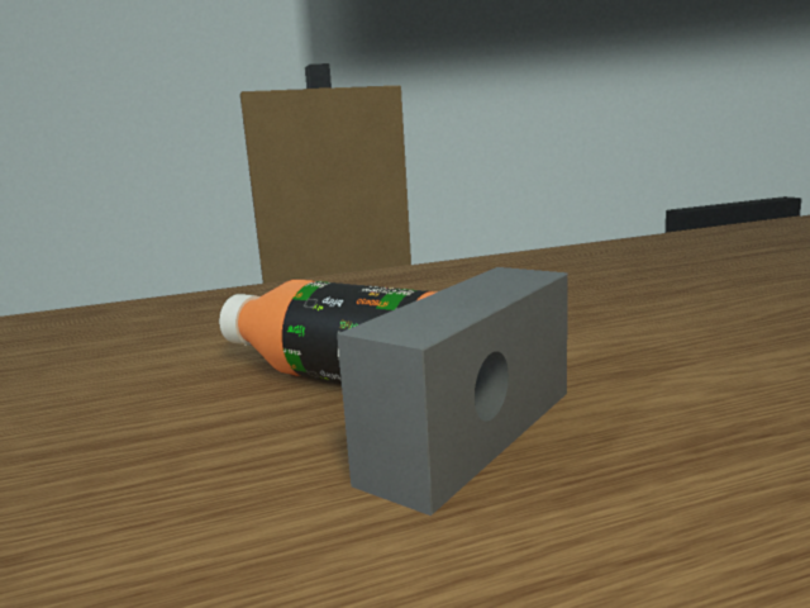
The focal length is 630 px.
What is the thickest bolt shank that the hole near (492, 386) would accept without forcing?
28 millimeters.
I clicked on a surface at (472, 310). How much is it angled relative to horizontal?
0 degrees.
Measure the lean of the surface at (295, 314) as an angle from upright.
35 degrees.
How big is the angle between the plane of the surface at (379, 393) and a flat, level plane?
90 degrees.
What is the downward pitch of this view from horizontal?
15 degrees.
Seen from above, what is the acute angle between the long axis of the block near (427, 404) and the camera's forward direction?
37 degrees.
